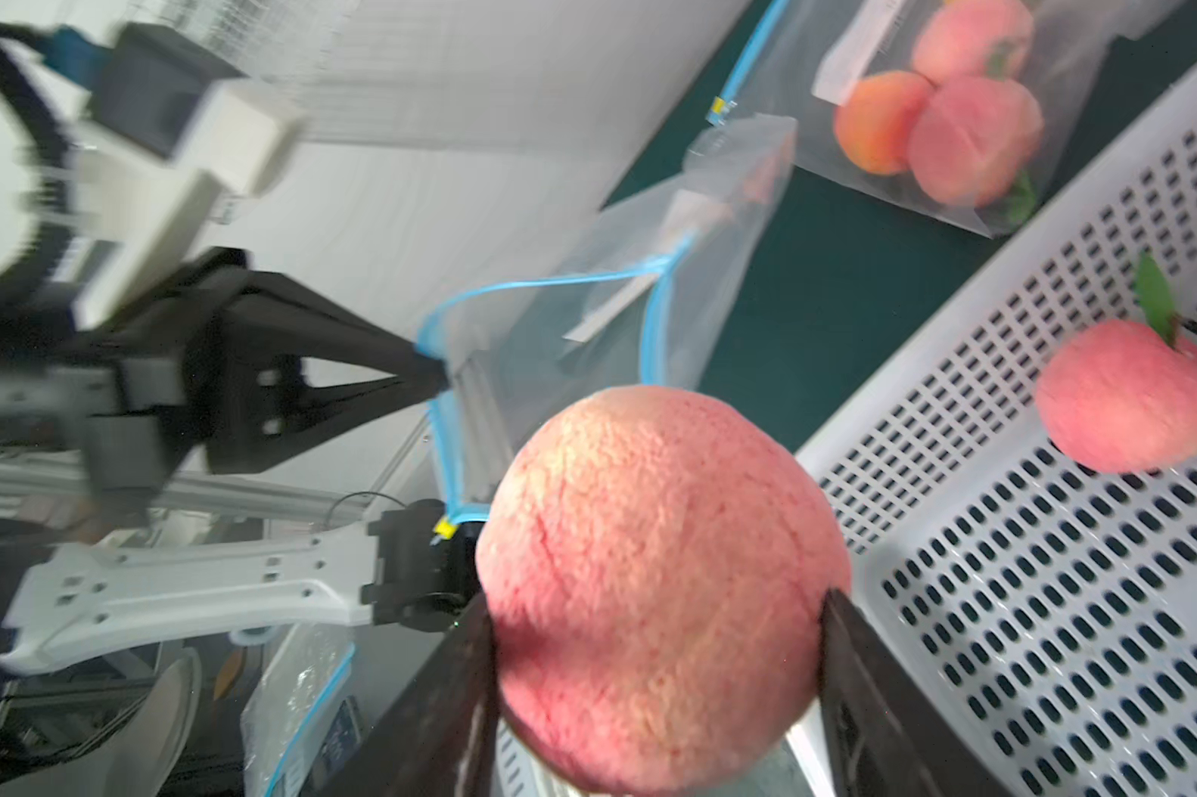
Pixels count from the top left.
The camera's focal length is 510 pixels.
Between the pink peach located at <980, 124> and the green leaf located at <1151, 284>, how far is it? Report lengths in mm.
About 124 millimetres
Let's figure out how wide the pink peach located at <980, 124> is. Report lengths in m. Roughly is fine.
About 0.07 metres
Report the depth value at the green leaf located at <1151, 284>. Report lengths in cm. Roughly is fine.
About 25 centimetres
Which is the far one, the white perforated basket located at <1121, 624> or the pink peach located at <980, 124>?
The pink peach
